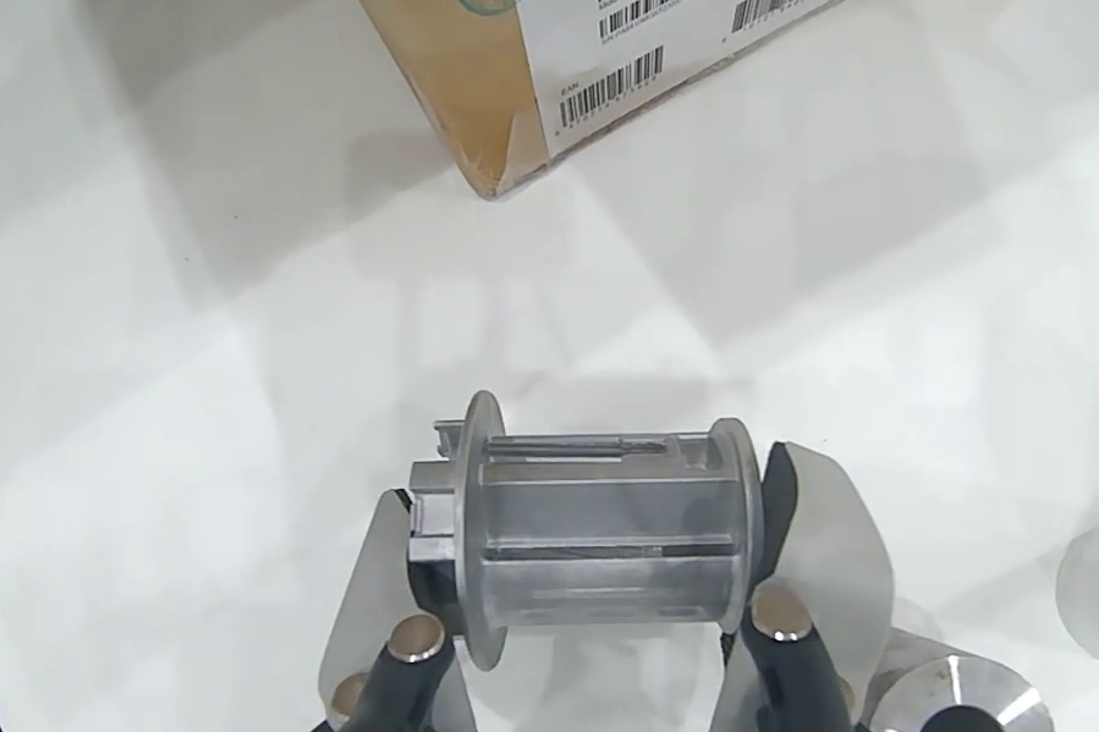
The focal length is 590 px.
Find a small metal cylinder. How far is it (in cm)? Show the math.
Pixel: (553, 530)
Edge pixels: (411, 529), (759, 529)
Size in the image = 759 - 411 = 348 px
Real size ≈ 6.0 cm
Distance from the camera = focal length · real size / size in the image = 590 · 6.0 / 348 = 10.2 cm
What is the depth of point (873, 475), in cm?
16.8
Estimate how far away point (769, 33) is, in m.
0.175
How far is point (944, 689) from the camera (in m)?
0.126
